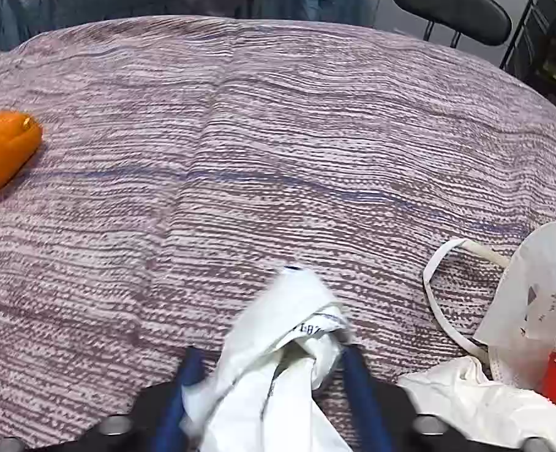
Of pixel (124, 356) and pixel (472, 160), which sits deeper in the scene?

pixel (472, 160)

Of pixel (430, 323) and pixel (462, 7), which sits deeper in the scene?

pixel (462, 7)

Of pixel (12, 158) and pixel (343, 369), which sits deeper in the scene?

pixel (12, 158)

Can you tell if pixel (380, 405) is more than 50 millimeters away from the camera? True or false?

true

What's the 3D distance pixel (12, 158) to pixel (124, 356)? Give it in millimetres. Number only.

143

